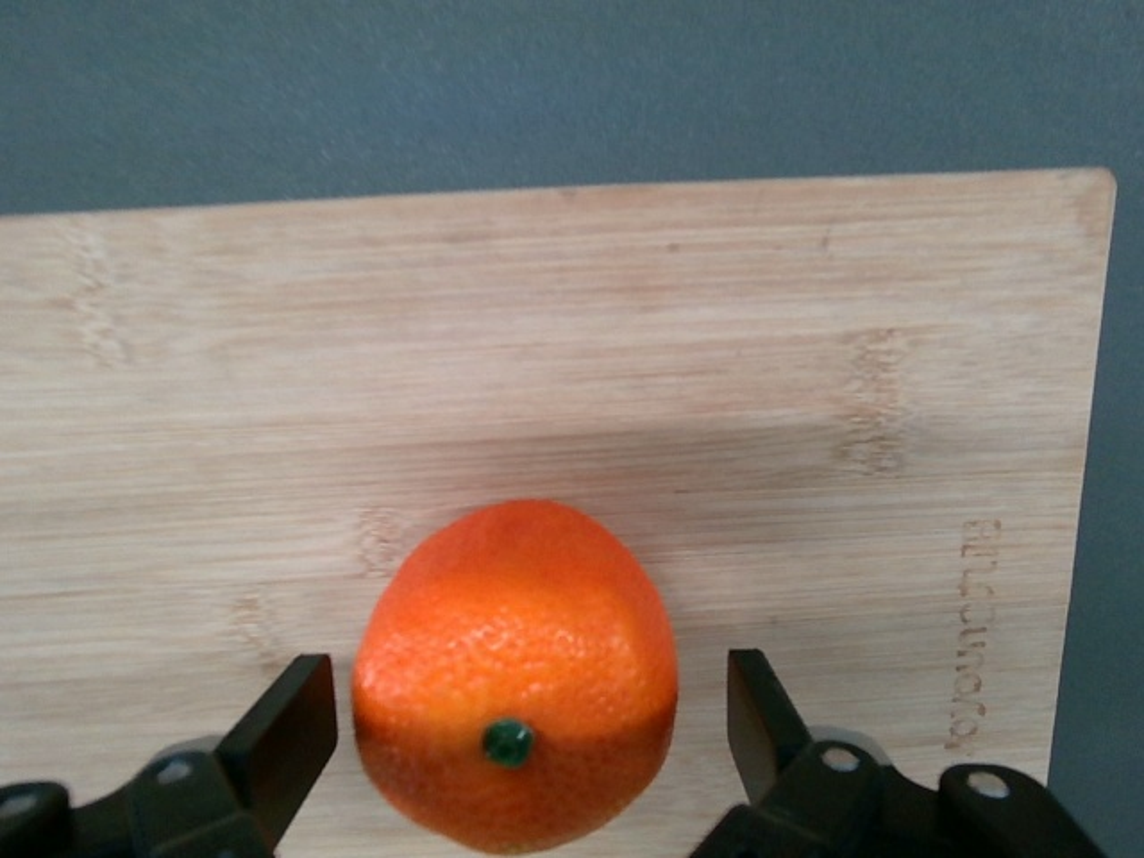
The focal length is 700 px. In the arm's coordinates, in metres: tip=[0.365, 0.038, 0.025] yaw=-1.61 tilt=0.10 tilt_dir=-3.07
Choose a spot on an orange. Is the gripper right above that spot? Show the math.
Orange: at (515, 676)
Spot straight below the gripper: (533, 698)
Gap right in the picture ≈ 0.000 m
Gap up in the picture ≈ 0.028 m
Picture right, in the arm's axes = (cos(yaw), sin(yaw)) = (cos(-1.61), sin(-1.61)) = (-0.039, -0.999)
Picture up, in the arm's axes = (-sin(yaw), cos(yaw)) = (0.999, -0.039)
Move = gap right * picture right + gap up * picture up = 0.000 * (-0.039, -0.999) + 0.028 * (0.999, -0.039) = (0.028, -0.001) m
Target = tip + move = (0.365, 0.038) + (0.028, -0.001) = (0.393, 0.037) m
Distance to move = sqrt(0.028^2 + (-0.001)^2) = 0.028 m
Lined up (within 0.02 m)? 0.028 >= 0.02, so no
